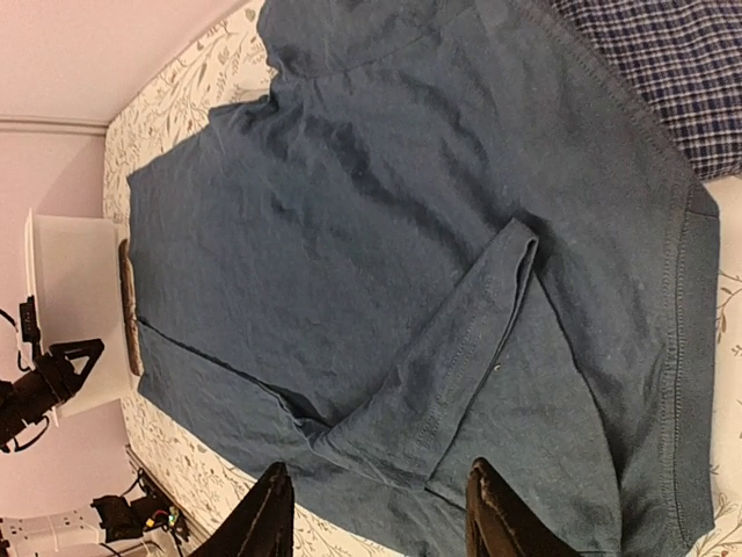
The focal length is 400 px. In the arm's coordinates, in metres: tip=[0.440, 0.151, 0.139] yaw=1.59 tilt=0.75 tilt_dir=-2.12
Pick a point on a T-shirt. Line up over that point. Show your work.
T-shirt: at (371, 221)
Going straight down, the gripper lands at: (527, 360)
Error right in the picture ~ -0.099 m
Error up in the picture ~ 0.077 m
Picture right, in the arm's axes = (cos(yaw), sin(yaw)) = (cos(1.59), sin(1.59)) = (-0.019, 1.000)
Picture up, in the arm's axes = (-sin(yaw), cos(yaw)) = (-1.000, -0.019)
Move = error right * picture right + error up * picture up = -0.099 * (-0.019, 1.000) + 0.077 * (-1.000, -0.019) = (-0.075, -0.100) m
New position = tip + move = (0.440, 0.151) + (-0.075, -0.100) = (0.365, 0.051) m
Length of the move = sqrt((-0.075)**2 + (-0.100)**2) = 0.125 m
Lined up before moving (within 0.02 m)? 0.125 >= 0.02, so no
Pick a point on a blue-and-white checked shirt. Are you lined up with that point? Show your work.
Blue-and-white checked shirt: at (667, 70)
Going straight down, the gripper lands at: (527, 360)
Error right in the picture ~ 0.078 m
Error up in the picture ~ 0.136 m
Picture right, in the arm's axes = (cos(yaw), sin(yaw)) = (cos(1.59), sin(1.59)) = (-0.019, 1.000)
Picture up, in the arm's axes = (-sin(yaw), cos(yaw)) = (-1.000, -0.019)
Move = error right * picture right + error up * picture up = 0.078 * (-0.019, 1.000) + 0.136 * (-1.000, -0.019) = (-0.137, 0.075) m
New position = tip + move = (0.440, 0.151) + (-0.137, 0.075) = (0.303, 0.226) m
Length of the move = sqrt((-0.137)**2 + 0.075**2) = 0.156 m
Lined up (within 0.02 m)? 0.156 >= 0.02, so no
